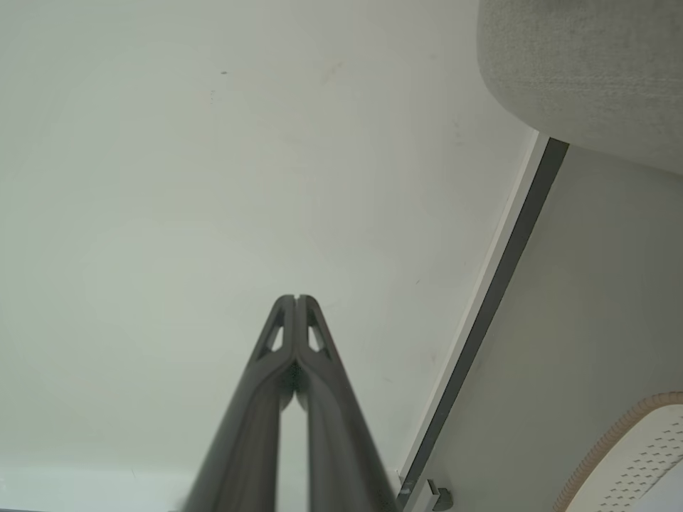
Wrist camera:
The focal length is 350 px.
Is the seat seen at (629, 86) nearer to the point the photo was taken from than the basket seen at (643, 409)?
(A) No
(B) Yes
B
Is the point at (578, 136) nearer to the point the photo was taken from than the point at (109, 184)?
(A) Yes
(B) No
A
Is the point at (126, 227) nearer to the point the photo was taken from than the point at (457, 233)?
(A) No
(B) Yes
B
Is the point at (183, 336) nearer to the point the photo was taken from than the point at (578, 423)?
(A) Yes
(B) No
B
